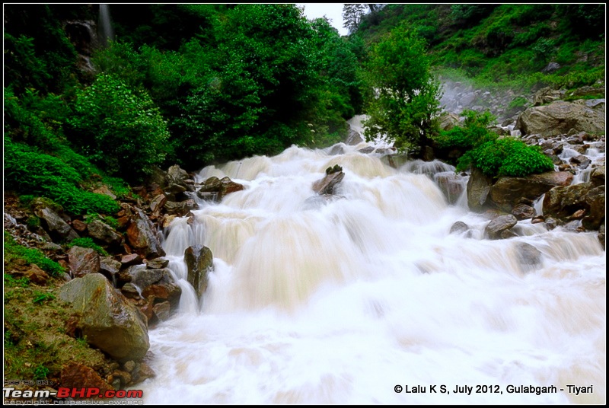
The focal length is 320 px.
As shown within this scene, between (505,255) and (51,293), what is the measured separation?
28.2 ft

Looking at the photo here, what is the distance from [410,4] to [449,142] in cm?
5110

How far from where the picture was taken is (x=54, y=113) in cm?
922

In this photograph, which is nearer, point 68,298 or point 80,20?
point 68,298

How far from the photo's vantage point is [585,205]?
7.87 meters

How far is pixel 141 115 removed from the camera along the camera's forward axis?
931cm

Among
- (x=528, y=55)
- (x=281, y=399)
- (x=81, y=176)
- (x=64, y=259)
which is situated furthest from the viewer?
(x=528, y=55)

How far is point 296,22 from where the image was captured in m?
17.0

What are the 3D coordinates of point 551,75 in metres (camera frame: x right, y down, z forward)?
(17.55, -9.11, 22.56)

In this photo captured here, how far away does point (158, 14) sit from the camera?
69.2 feet

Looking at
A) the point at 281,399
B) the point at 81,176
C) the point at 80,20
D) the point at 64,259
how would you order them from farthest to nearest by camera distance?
the point at 80,20
the point at 81,176
the point at 64,259
the point at 281,399

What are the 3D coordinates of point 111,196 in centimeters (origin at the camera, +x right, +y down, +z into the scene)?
(-508, -21, 837)

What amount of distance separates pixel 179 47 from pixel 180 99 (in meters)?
9.53

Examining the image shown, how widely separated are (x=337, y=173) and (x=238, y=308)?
6.22 meters

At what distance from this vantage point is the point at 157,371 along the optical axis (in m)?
4.58

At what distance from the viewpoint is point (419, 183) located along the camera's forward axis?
37.8 feet

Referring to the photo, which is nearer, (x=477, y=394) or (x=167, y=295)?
(x=477, y=394)

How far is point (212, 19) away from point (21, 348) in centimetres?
2287

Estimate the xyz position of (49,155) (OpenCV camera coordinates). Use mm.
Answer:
(-6024, -1140, 7492)

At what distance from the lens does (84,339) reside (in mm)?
4008

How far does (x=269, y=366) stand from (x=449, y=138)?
35.1 feet

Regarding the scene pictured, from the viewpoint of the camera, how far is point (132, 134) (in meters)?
9.41

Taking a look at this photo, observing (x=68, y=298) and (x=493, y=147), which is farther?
(x=493, y=147)
